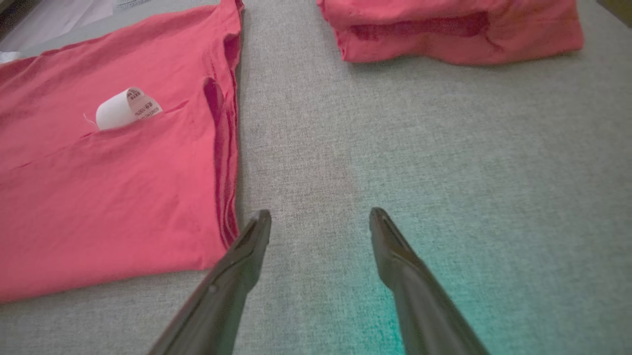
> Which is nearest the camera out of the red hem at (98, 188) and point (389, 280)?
Point (389, 280), by the look of it.
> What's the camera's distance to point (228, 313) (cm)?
I'd say 6.5 cm.
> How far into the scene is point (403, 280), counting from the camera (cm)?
Roughly 7.2 cm from the viewpoint.
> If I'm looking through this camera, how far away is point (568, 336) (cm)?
Point (568, 336) sits about 8.5 cm away.
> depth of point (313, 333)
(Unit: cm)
Depth: 9.9 cm.
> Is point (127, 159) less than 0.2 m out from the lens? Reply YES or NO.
YES
